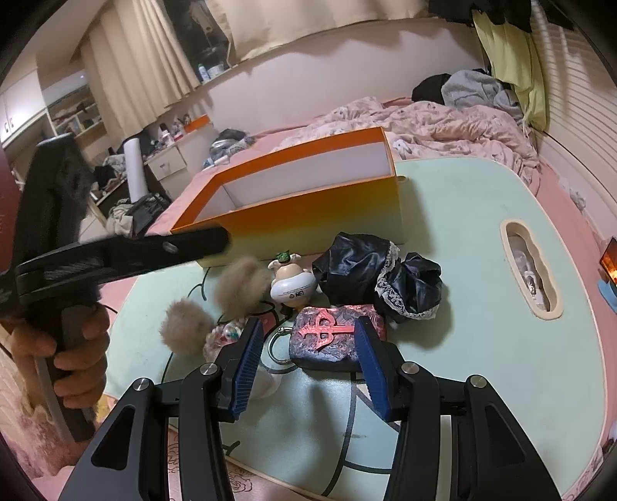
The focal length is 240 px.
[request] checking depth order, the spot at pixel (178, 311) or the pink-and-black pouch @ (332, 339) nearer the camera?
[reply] the pink-and-black pouch @ (332, 339)
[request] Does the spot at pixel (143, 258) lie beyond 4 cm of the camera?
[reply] yes
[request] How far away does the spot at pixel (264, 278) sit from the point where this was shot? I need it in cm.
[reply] approx. 20 cm
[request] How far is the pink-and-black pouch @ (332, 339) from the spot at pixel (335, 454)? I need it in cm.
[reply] approx. 8 cm
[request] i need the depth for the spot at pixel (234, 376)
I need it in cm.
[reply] approx. 7 cm
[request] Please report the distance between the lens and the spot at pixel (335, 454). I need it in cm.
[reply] approx. 11 cm
